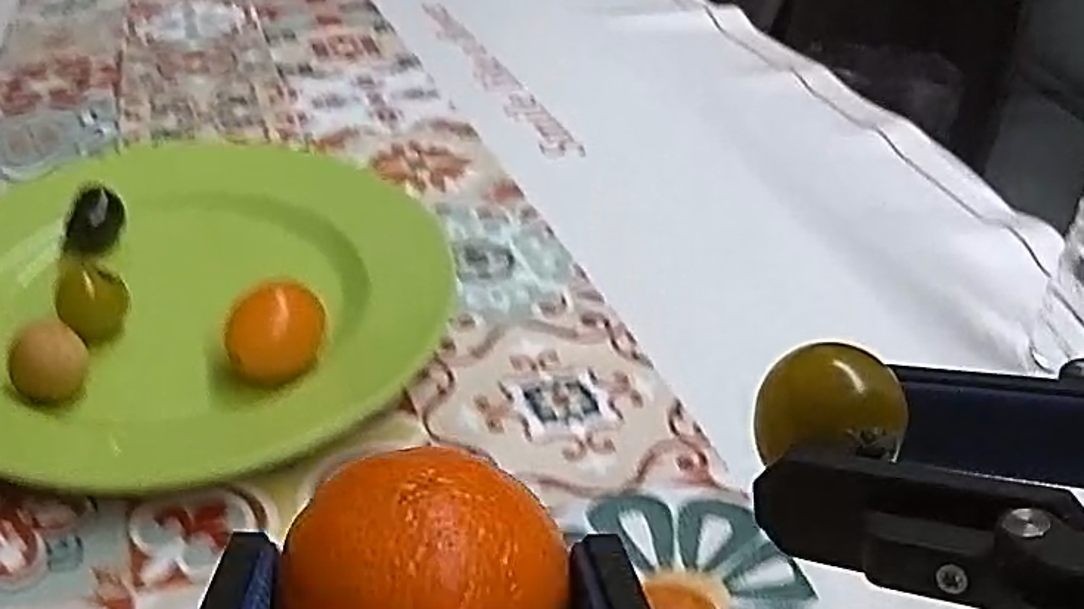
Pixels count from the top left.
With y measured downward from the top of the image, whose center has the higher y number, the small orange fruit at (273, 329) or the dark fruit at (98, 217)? the small orange fruit
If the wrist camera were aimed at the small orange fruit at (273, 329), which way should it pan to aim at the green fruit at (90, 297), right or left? left
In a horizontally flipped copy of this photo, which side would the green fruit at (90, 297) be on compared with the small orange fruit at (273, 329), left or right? right
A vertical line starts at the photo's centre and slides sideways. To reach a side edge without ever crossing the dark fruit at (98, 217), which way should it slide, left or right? right
